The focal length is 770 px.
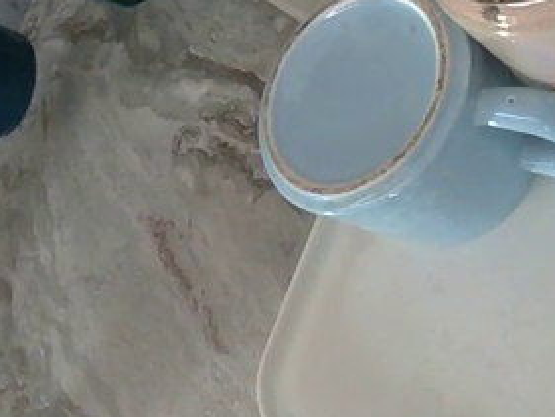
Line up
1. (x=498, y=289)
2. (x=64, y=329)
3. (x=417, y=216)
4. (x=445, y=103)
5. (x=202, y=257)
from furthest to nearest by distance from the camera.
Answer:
(x=64, y=329) > (x=202, y=257) > (x=498, y=289) > (x=417, y=216) > (x=445, y=103)

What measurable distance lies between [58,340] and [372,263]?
0.27m

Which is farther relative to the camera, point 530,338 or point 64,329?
point 64,329

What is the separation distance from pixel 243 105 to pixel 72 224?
18.2cm

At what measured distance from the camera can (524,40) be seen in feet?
0.79

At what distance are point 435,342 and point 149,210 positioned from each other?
0.24m

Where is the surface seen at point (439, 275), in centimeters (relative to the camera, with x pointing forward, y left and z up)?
(35.8, -7.5, -3.1)

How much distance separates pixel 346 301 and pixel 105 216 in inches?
9.19

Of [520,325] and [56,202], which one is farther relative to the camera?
[56,202]

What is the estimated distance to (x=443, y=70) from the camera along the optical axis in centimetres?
28.3

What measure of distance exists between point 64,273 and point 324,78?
12.65 inches

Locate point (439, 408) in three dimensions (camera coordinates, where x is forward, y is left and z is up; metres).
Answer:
(0.340, -0.071, -0.088)

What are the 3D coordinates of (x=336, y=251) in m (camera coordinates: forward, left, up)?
(0.400, -0.031, -0.022)

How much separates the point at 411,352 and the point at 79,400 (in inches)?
10.28

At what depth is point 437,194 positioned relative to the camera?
298mm

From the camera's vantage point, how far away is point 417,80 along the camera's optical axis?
0.953 ft

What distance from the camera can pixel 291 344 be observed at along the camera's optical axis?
0.40m

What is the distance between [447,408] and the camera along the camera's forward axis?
338 millimetres

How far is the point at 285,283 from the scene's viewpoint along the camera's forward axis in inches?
16.71

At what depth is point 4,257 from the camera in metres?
0.64

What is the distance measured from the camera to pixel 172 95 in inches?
21.33

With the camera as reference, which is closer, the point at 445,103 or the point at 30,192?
the point at 445,103

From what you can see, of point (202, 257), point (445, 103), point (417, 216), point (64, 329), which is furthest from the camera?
point (64, 329)
